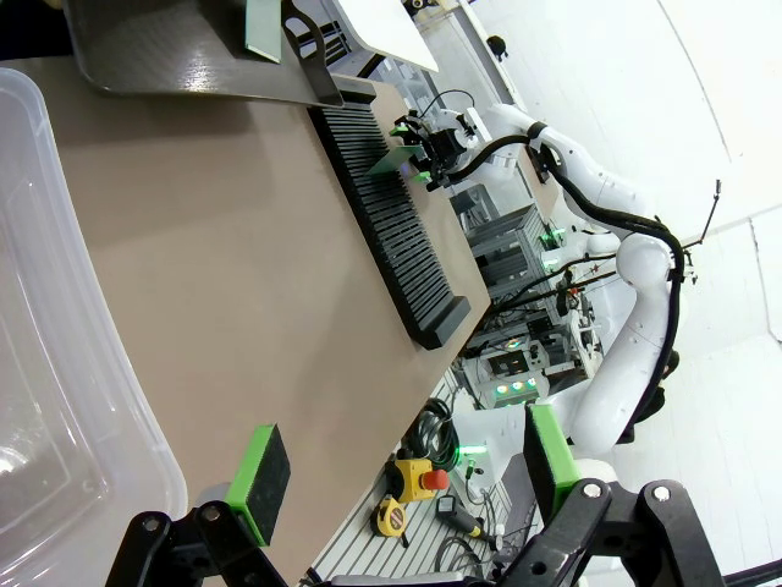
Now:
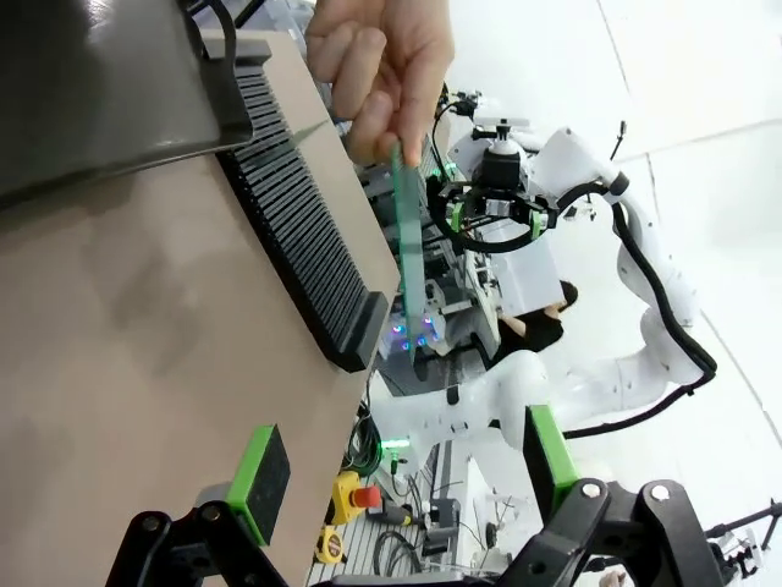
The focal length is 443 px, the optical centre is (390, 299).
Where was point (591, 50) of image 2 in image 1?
[690, 114]
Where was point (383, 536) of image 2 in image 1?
[449, 539]
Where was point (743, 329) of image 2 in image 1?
out of view
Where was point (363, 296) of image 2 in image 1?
[448, 297]
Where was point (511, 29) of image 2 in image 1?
[613, 97]
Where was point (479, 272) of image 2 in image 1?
[583, 332]
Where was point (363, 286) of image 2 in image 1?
[449, 290]
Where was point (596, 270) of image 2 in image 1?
[703, 341]
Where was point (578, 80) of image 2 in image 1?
[679, 145]
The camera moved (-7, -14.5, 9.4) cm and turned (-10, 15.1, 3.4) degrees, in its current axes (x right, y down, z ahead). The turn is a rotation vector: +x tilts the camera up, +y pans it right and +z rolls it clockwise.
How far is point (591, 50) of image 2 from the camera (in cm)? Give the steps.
Match in image 1: (690, 114)
Lens distortion: too large to triangulate
Estimated depth: about 321.6 cm
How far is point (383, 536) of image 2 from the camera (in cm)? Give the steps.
Match in image 1: (449, 539)
Lens distortion: too large to triangulate
Estimated depth: about 86.1 cm
